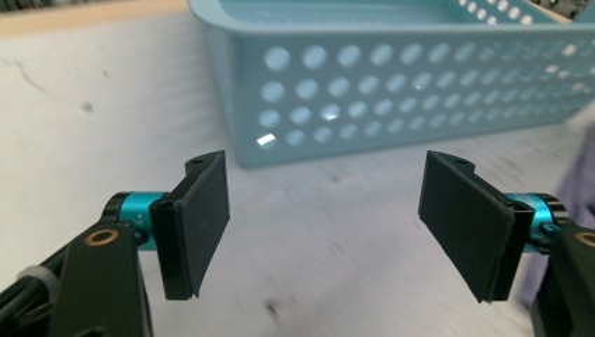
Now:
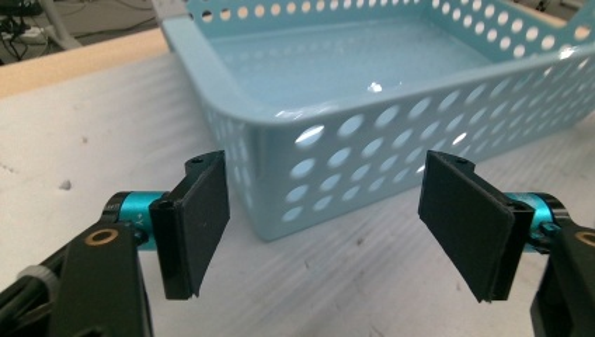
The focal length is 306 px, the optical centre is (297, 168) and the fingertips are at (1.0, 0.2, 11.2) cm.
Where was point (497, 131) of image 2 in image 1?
[491, 102]
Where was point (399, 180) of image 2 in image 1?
[371, 134]
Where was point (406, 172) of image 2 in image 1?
[377, 126]
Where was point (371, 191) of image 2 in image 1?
[345, 139]
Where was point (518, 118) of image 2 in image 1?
[512, 93]
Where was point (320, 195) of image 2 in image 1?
[295, 129]
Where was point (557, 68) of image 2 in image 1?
[546, 43]
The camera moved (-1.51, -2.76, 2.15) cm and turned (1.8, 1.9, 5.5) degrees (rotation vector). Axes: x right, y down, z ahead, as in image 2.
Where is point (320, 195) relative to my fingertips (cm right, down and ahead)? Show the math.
In image 1: (295, 129)
Lens distortion: small
With the camera's turn undone = (295, 129) rotated by (-1.8, -1.9, -5.5) degrees = (282, 140)
Parallax in y = 140 − 195 = -55 px
Pixels from centre = 140 − 168 = -28 px
Depth = (focal length × move down − pixels from centre × move ahead) ÷ parallax = (306 × (-2.76) − (-28) × 2.15) ÷ (-55) = (-844.56 − (-60.2)) ÷ (-55) = -784.36 ÷ (-55) = 14.3 cm
Right of the camera = (x − centre x) × depth ÷ focal length = (320 − 297) × 14.3 ÷ 306 = 1.1 cm
Down from the camera = (y − centre y) × depth ÷ focal length = (195 − 168) × 14.3 ÷ 306 = 1.3 cm
From the fingertips = (right, down, depth) − fingertips = (1.1, 1.3, 14.3) − (1.0, 0.2, 11.2) = (0.1, 1.1, 3.1) cm
Would the fingertips close on that exact spot? no
